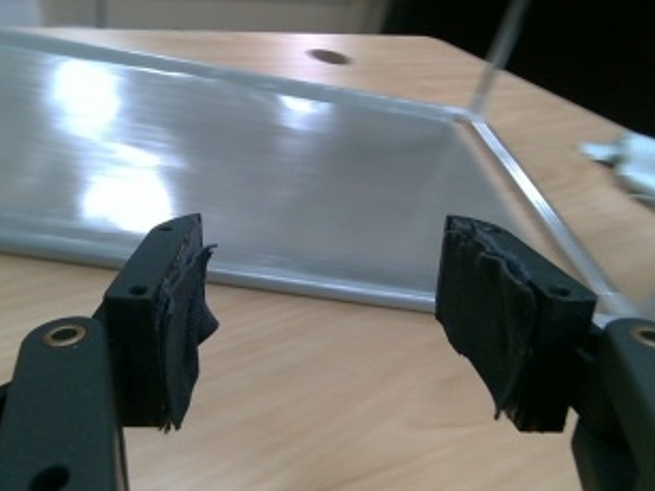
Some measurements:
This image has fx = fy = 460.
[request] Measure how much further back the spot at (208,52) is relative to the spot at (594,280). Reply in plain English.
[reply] By about 17.1 cm.
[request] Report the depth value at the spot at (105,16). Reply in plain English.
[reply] About 135.8 cm from the camera.
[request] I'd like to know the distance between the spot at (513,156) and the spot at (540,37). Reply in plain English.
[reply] roughly 101.9 cm
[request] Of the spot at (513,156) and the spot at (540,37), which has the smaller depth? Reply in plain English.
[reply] It's the spot at (513,156).
